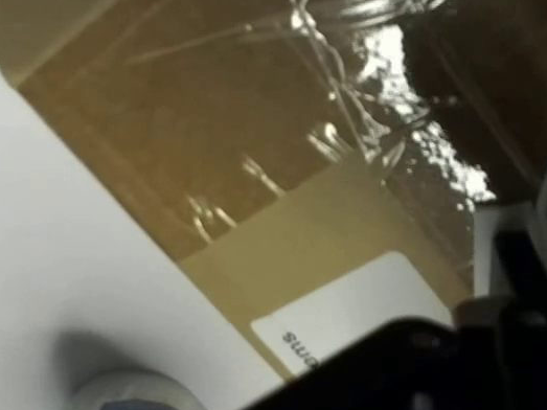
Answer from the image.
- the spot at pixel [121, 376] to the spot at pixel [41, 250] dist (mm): 53
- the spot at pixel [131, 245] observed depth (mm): 256
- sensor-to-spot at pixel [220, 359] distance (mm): 271
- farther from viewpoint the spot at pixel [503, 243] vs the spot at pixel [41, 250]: spot at pixel [41, 250]
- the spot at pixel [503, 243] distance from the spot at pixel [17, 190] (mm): 164
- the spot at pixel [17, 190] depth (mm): 258
